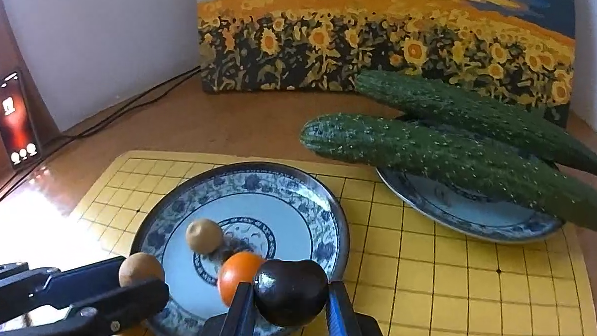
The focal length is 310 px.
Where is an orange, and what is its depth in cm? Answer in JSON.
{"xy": [241, 267], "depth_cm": 15.4}
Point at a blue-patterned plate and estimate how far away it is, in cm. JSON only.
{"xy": [276, 211], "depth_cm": 21.6}
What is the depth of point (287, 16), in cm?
30.7
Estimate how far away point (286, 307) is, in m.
0.108
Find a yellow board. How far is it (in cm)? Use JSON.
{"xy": [459, 298], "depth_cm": 15.8}
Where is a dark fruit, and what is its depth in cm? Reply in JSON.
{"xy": [290, 292], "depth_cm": 10.8}
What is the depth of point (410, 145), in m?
0.176
